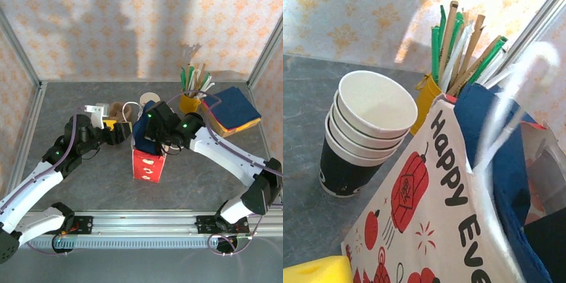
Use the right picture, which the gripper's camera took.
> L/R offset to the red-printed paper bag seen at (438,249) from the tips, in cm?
Estimate: 1.3 centimeters to the left.
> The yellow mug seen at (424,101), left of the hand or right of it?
Left!
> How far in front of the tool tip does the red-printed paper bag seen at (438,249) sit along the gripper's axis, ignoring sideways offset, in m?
Looks like 0.061 meters.
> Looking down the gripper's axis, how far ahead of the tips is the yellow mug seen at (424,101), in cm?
43.2 centimeters along the approach axis.
